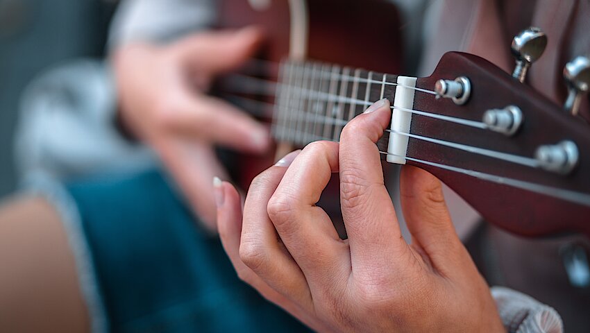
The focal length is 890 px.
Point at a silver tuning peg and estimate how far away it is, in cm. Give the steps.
Pixel: (527, 50)
Edges: (516, 78), (536, 28)
Apparent size = √((536 - 516)² + (78 - 28)²) = 54 px
Physical size ≈ 2.0 cm
Depth = focal length × physical size / apparent size = 890 × 2.0 / 54 = 33.0 cm
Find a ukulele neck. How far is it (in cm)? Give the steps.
Pixel: (334, 101)
Edges: (275, 104), (413, 96)
Apparent size = √((413 - 275)² + (104 - 96)²) = 138 px
Physical size ≈ 6.9 cm
Depth = focal length × physical size / apparent size = 890 × 6.9 / 138 = 44.5 cm
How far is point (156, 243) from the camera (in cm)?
61.3
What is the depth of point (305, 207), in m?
0.347
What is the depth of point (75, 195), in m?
0.617
